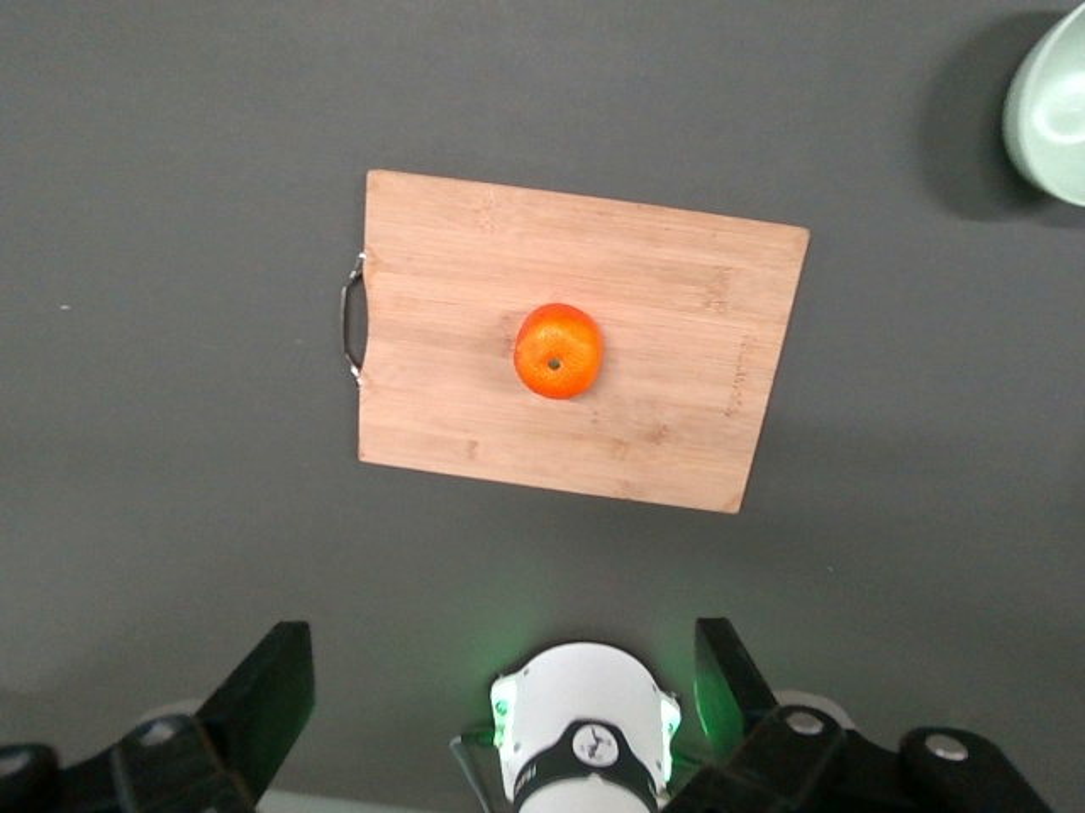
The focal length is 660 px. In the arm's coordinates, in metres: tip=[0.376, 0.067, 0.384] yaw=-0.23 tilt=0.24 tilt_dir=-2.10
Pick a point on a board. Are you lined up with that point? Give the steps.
Board: pixel (678, 290)
Going straight down, the gripper lands at: (563, 361)
Error right in the image ≈ 0.086 m
Error up in the image ≈ 0.043 m
Image right, in the arm's axes = (cos(yaw), sin(yaw)) = (cos(-0.23), sin(-0.23)) = (0.974, -0.228)
Image up, in the arm's axes = (-sin(yaw), cos(yaw)) = (0.228, 0.974)
Move = error right * image right + error up * image up = 0.086 * (0.974, -0.228) + 0.043 * (0.228, 0.974) = (0.094, 0.022) m
Goal = tip + move = (0.376, 0.067) + (0.094, 0.022) = (0.470, 0.089) m
Distance to move = sqrt(0.094^2 + 0.022^2) = 0.097 m
Lined up (within 0.02 m)? 0.097 >= 0.02, so no
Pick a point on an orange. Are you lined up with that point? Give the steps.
Orange: pixel (558, 351)
Going straight down, the gripper lands at: (563, 361)
Error right in the image ≈ -0.004 m
Error up in the image ≈ 0.007 m
Image right, in the arm's axes = (cos(yaw), sin(yaw)) = (cos(-0.23), sin(-0.23)) = (0.974, -0.228)
Image up, in the arm's axes = (-sin(yaw), cos(yaw)) = (0.228, 0.974)
Move = error right * image right + error up * image up = -0.004 * (0.974, -0.228) + 0.007 * (0.228, 0.974) = (-0.002, 0.008) m
Goal = tip + move = (0.376, 0.067) + (-0.002, 0.008) = (0.374, 0.075) m
Distance to move = sqrt((-0.002)^2 + 0.008^2) = 0.008 m
Lined up (within 0.02 m)? 0.008 < 0.02, so yes
